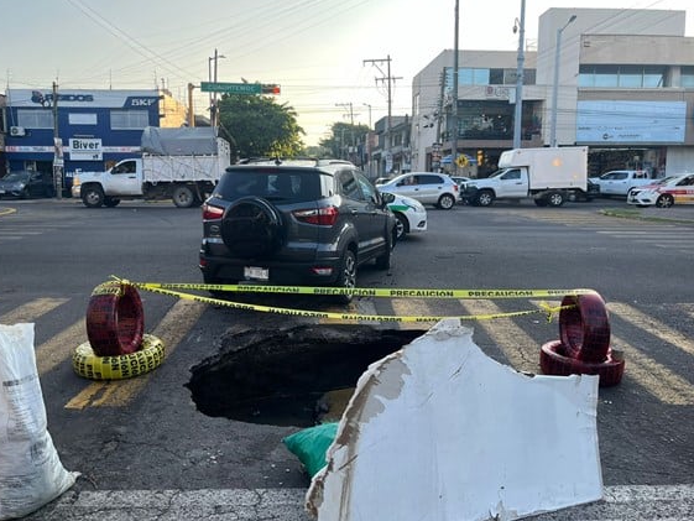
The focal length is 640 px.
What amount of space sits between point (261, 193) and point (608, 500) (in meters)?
5.04

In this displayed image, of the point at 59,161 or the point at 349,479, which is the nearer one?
the point at 349,479

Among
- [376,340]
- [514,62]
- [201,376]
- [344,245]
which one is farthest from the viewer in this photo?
[514,62]

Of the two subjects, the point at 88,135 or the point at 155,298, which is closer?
the point at 155,298

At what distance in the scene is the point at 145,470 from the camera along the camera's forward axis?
3.68m

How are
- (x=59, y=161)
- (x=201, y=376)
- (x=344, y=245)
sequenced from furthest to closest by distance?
(x=59, y=161) → (x=344, y=245) → (x=201, y=376)

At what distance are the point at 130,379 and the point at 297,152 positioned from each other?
6349cm

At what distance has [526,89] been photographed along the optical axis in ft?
159

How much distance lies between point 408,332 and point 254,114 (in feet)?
175

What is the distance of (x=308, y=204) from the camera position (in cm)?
724

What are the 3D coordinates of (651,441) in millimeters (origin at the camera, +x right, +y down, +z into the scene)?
(1962, 1164, 4157)

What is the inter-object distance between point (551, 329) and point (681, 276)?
4789mm

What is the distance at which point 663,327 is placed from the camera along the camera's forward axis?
7.14 meters

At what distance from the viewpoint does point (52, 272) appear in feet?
33.9

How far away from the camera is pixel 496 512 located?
3201 mm

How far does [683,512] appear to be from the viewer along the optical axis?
10.8ft

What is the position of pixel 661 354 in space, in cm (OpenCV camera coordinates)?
(297, 89, 608)

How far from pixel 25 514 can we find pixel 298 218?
4.52 m

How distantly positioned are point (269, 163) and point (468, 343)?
502 centimetres

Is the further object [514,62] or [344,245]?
[514,62]

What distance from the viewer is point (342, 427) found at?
3000mm

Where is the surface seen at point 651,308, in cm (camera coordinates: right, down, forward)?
(381, 60, 806)

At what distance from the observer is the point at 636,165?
48.0 m
